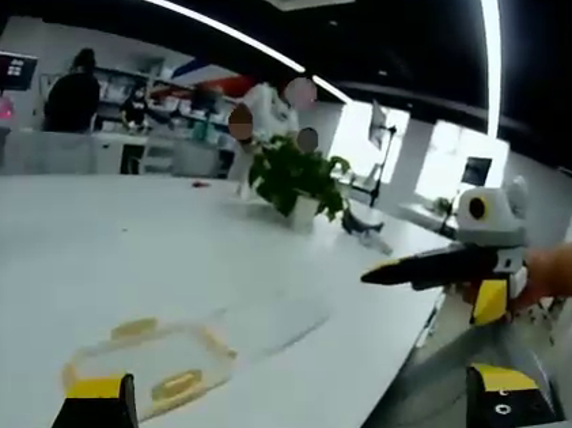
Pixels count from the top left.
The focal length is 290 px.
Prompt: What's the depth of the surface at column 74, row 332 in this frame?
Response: 0.26 m

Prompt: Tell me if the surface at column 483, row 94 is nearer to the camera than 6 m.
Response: yes

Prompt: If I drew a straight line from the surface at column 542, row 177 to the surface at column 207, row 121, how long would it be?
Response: 5.93 m

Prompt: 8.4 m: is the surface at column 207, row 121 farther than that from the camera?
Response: no

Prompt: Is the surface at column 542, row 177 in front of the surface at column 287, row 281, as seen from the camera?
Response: no

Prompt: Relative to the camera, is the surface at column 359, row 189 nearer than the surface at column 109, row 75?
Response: yes

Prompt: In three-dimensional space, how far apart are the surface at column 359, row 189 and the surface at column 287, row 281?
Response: 2.24 m

